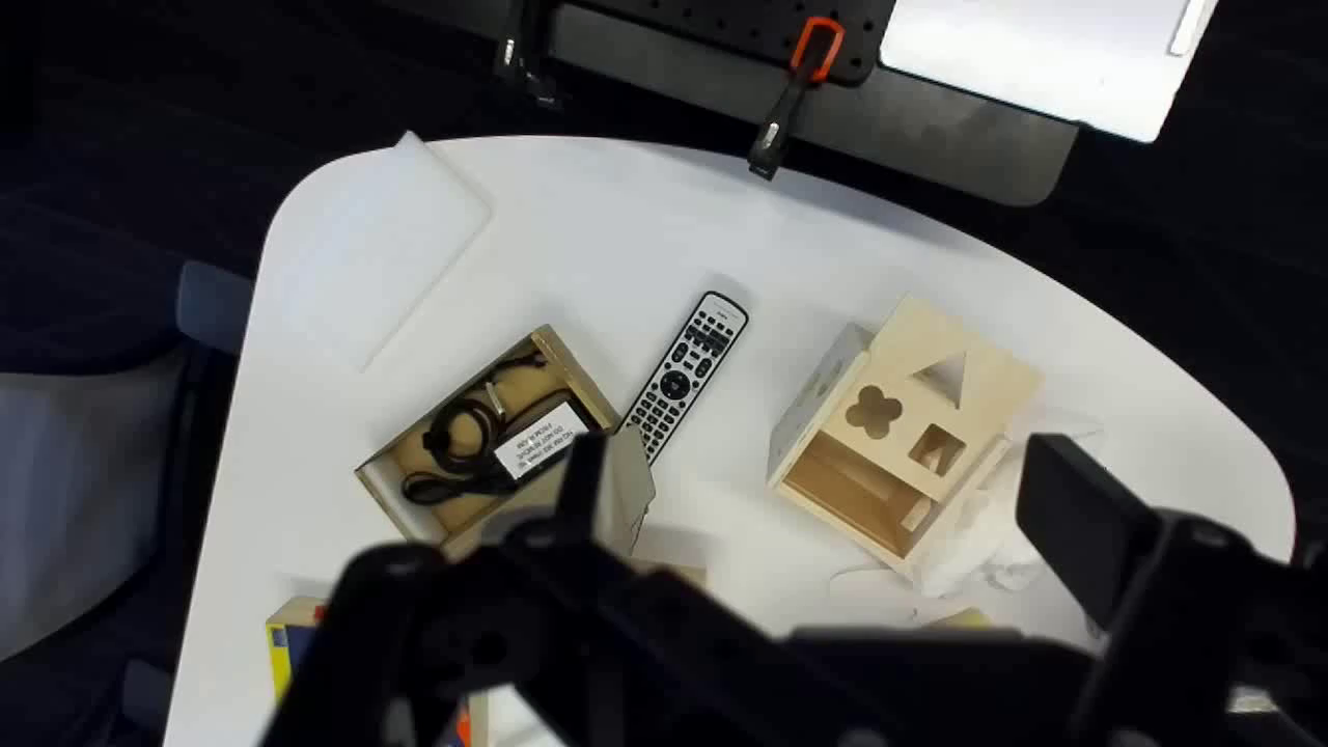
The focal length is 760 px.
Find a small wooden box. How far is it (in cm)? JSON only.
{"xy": [887, 439], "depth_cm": 63.0}
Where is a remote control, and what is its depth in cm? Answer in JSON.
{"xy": [685, 371], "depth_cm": 75.1}
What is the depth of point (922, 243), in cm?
71.6
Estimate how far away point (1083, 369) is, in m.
0.722
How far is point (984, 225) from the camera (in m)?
1.422
